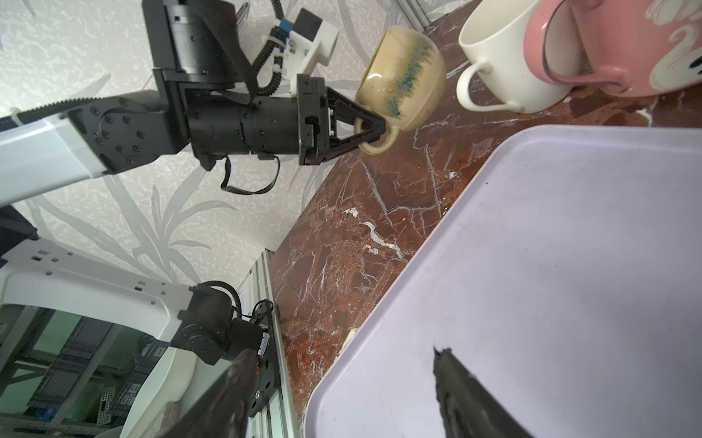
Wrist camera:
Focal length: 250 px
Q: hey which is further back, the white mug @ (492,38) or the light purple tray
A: the white mug
